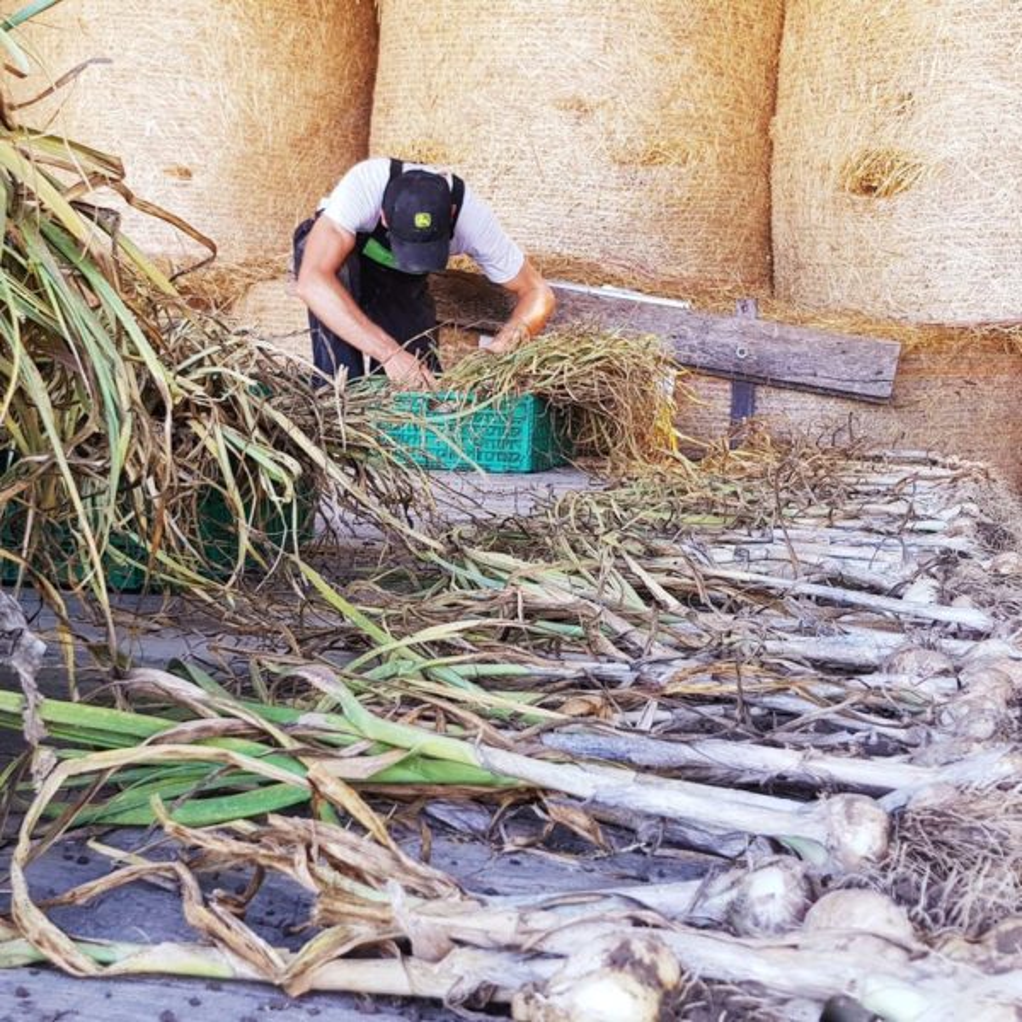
**Question:** Checking: how far is the green plastic crate near (479, 433) from my camera right now? Measure in metres. Format: JSON
**Answer:** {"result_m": 4.47}

**Question:** Checking: how far is pixel (406, 809) from my camera right now? Measure in metres. Format: JSON
**Answer:** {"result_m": 2.67}

**Question:** Checking: how far is pixel (198, 464) from my camera right now? Measure in metres. Format: JSON
**Answer:** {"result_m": 3.02}

**Question:** Checking: how far is pixel (956, 68) from my camera right now? Measure in metres. Format: JSON
**Answer:** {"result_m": 5.75}

**Question:** Checking: how far is pixel (617, 135) from my camera right now? Measure in metres. Format: JSON
**Answer:** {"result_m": 5.93}

**Question:** How far is it from the green plastic crate near (479, 433) over to pixel (406, 809)? Measure in metres. Format: JSON
**Answer:** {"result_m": 1.90}

